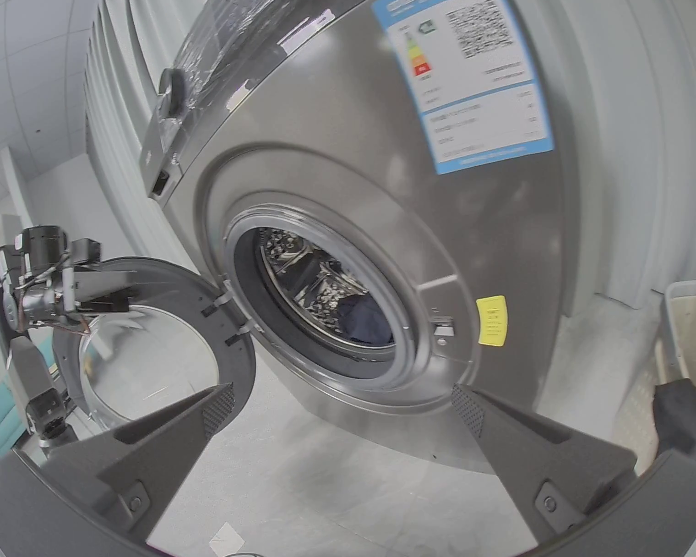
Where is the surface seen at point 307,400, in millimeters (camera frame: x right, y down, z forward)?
(-107, 333, 607)

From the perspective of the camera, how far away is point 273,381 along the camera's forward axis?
2.964 feet

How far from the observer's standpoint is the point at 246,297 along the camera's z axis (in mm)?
409

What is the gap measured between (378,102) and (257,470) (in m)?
0.877

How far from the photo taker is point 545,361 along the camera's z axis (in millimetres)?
166

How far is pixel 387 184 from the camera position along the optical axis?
15.4cm

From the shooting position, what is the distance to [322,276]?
26.34 inches

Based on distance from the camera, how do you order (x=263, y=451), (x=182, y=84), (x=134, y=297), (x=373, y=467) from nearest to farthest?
(x=182, y=84) < (x=134, y=297) < (x=373, y=467) < (x=263, y=451)

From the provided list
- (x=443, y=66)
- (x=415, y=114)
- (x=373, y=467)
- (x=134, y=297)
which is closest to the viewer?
(x=443, y=66)

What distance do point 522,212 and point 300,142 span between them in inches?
6.33

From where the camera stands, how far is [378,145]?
0.138m

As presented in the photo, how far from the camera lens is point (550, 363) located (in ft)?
0.541

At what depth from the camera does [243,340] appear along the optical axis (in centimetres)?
44.8

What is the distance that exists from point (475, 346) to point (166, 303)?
1.550ft

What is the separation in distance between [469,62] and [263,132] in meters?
0.159

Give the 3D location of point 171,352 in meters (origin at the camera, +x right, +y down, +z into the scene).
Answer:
(-0.335, 0.145, 0.377)

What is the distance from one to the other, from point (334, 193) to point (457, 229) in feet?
0.326

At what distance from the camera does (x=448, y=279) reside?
0.177 metres

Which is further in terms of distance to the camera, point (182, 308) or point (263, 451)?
point (263, 451)

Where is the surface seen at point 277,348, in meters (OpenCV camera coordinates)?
(-0.154, 0.155, 0.499)

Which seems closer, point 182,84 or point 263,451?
point 182,84

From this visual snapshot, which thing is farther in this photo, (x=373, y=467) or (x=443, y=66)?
(x=373, y=467)
